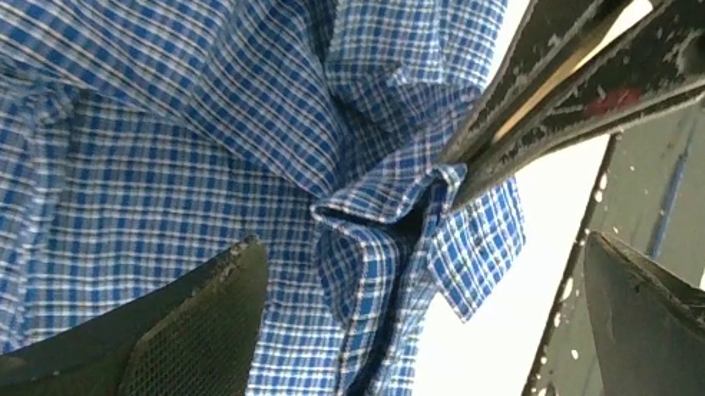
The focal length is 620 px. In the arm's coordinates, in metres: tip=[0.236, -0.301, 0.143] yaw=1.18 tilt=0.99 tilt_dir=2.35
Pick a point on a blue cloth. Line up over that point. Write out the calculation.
Blue cloth: at (155, 19)
Where the gripper would land: (410, 246)
Offset right in the picture ≈ -0.052 m
Offset up in the picture ≈ 0.065 m
Picture right, in the arm's axes = (cos(yaw), sin(yaw)) = (cos(1.18), sin(1.18)) = (0.381, 0.925)
Picture up, in the arm's axes = (-sin(yaw), cos(yaw)) = (-0.925, 0.381)
Move = offset right · picture right + offset up · picture up = -0.052 · (0.381, 0.925) + 0.065 · (-0.925, 0.381) = (-0.080, -0.023) m
Goal = tip + move = (0.236, -0.301) + (-0.080, -0.023) = (0.156, -0.324) m
Length of the move = √((-0.080)² + (-0.023)²) = 0.083 m
Lined up before the move (within 0.02 m)? 0.083 ≥ 0.02, so no
